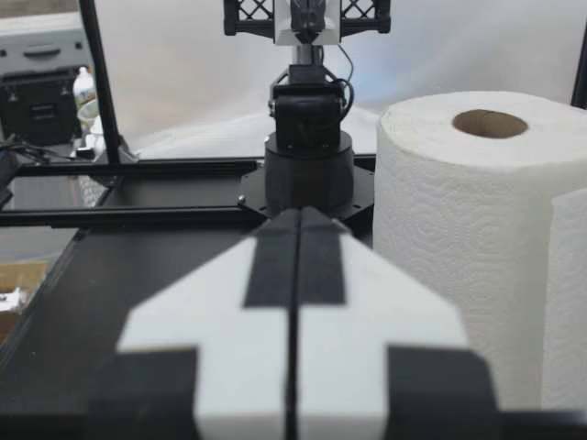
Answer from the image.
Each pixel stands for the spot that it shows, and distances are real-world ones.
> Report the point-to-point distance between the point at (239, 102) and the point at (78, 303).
About 19.4 inches.
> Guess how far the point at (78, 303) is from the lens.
About 25.7 inches.
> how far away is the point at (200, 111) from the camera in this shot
About 40.0 inches.
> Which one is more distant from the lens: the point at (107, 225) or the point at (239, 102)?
The point at (239, 102).
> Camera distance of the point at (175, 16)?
About 36.6 inches.
